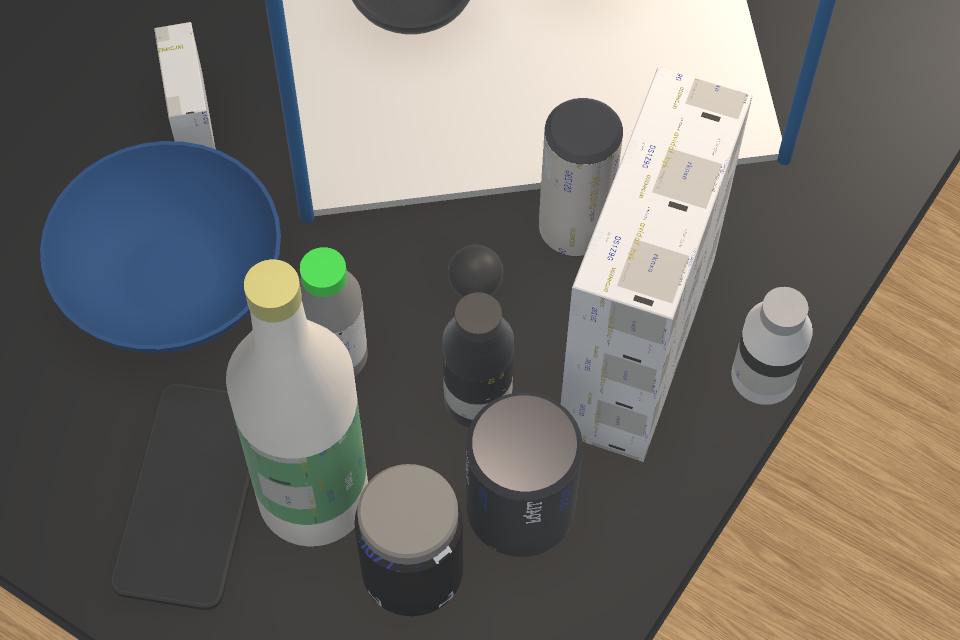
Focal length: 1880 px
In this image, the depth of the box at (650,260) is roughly four feet.
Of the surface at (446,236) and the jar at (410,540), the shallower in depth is the jar at (410,540).
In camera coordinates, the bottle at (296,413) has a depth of four feet.
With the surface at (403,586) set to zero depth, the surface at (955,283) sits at four feet.
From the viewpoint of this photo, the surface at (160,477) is four feet away.
